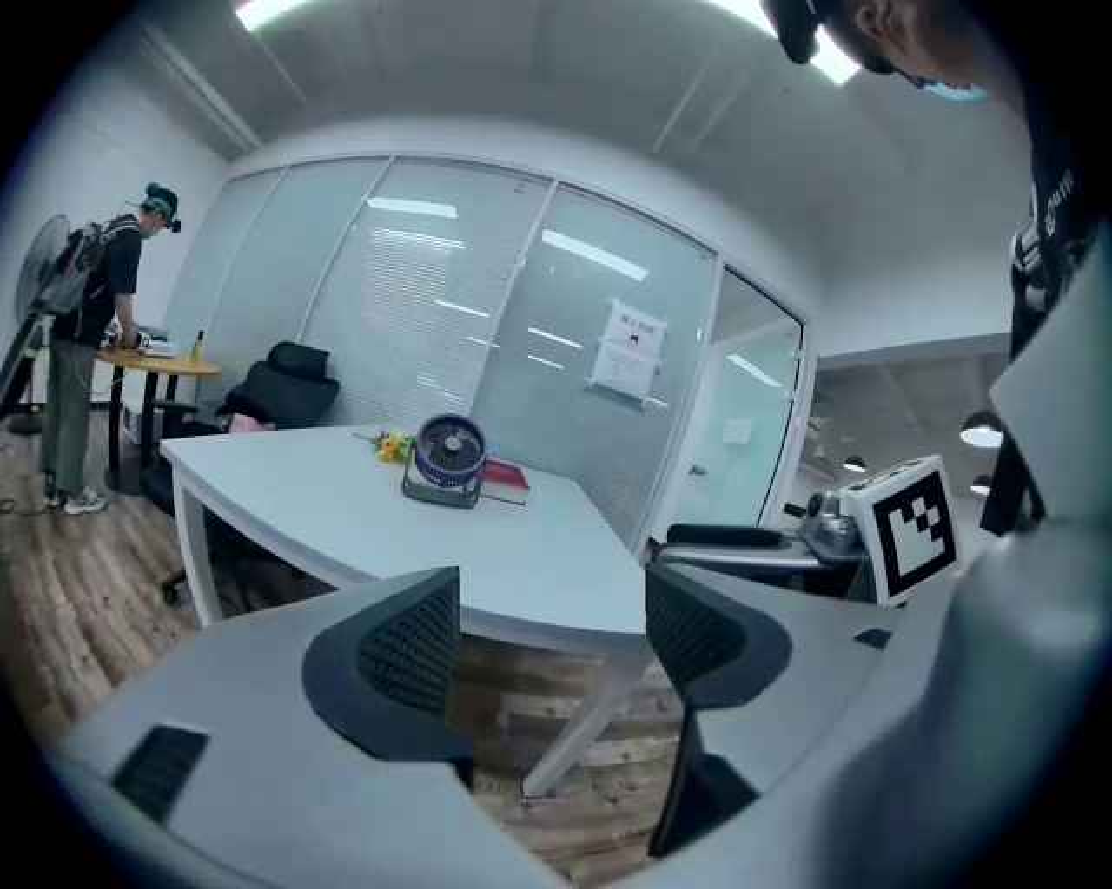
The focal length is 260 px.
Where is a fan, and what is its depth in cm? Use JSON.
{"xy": [445, 464], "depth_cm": 52.1}
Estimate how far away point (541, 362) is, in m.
1.274
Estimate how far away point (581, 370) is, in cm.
130.7
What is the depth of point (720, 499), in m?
2.026
